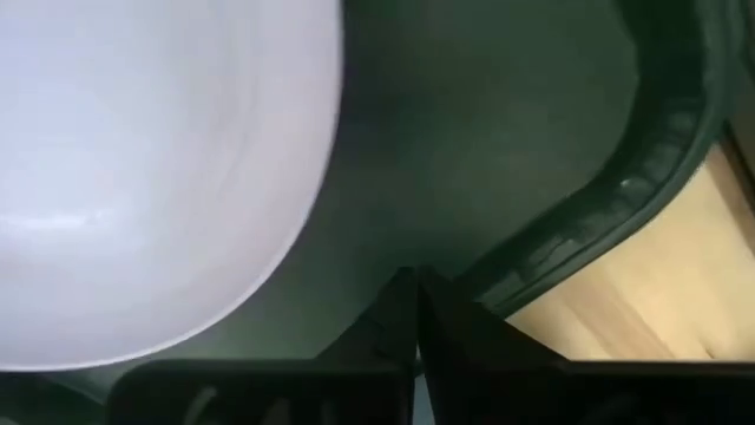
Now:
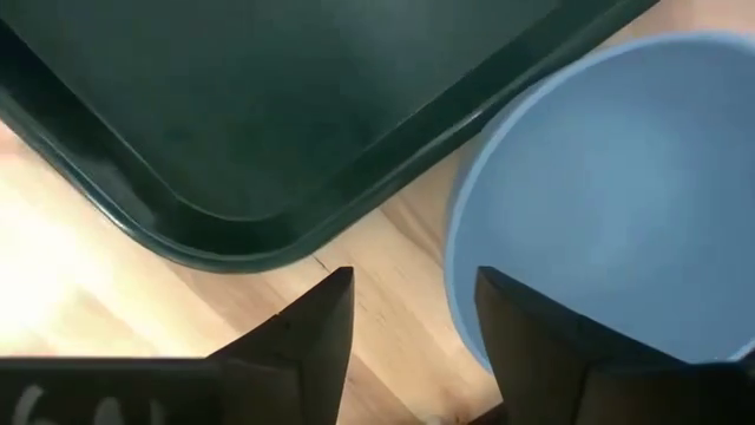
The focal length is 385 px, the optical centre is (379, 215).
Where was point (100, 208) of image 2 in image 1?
out of view
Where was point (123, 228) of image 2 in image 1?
out of view
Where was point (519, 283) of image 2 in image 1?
on the gripper
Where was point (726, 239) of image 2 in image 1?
out of view
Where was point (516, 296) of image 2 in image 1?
on the gripper
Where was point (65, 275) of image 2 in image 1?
out of view
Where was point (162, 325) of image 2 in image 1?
out of view
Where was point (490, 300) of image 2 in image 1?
on the gripper
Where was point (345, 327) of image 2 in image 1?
on the gripper
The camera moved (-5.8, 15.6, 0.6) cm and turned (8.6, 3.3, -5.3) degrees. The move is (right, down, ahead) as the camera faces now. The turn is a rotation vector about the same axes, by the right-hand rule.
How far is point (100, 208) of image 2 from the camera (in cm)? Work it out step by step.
In image 1: out of view, so can't triangulate
Estimated depth ≈ 17.3 cm
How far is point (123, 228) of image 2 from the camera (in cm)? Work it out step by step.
In image 1: out of view, so can't triangulate
Estimated depth ≈ 17.7 cm
